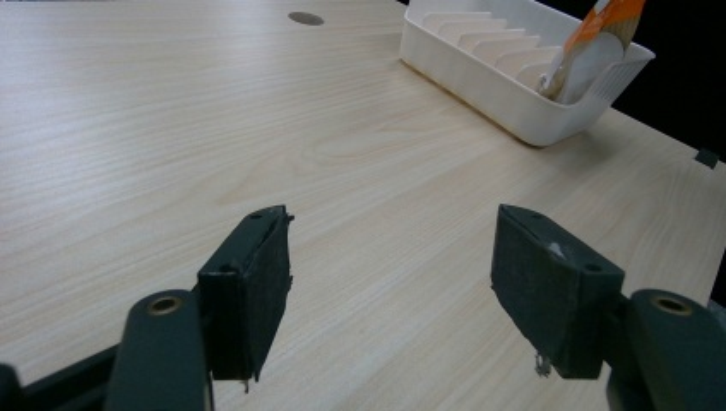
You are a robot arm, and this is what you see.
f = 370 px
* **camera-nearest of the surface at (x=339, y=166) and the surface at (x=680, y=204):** The surface at (x=339, y=166).
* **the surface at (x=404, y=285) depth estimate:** 21.3 centimeters.
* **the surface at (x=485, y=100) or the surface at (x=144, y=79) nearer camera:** The surface at (x=144, y=79).
